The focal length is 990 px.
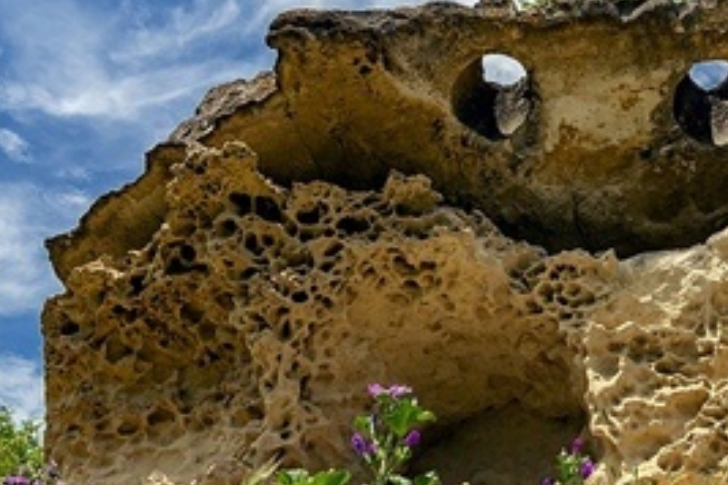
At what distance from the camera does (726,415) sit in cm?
905

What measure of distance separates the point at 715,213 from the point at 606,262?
1.85 m

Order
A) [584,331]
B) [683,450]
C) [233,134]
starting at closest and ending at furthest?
[683,450] < [584,331] < [233,134]

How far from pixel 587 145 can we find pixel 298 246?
368cm

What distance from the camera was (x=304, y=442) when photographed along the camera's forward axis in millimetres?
11438

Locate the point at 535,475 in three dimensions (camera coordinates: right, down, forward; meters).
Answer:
(2.07, 2.80, 11.93)

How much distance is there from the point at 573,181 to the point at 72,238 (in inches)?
261

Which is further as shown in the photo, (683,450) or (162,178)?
(162,178)

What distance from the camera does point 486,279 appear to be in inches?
446

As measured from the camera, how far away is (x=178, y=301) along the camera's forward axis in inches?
499

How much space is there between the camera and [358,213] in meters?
12.0

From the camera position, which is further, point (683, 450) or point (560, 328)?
point (560, 328)

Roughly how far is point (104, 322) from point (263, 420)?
271 centimetres

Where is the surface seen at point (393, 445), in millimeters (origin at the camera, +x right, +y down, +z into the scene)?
(63, 390, 1957)

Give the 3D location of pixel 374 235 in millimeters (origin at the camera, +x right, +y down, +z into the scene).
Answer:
(149, -88, 11861)

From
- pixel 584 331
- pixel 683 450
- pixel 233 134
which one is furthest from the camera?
pixel 233 134

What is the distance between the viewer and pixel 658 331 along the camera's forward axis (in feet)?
32.7

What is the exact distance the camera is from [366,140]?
12.5 meters

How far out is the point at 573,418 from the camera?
12.1m

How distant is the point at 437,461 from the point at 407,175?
370cm

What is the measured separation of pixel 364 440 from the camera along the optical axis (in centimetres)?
221

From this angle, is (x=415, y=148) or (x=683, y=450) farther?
(x=415, y=148)

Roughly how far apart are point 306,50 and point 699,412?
6.04 meters
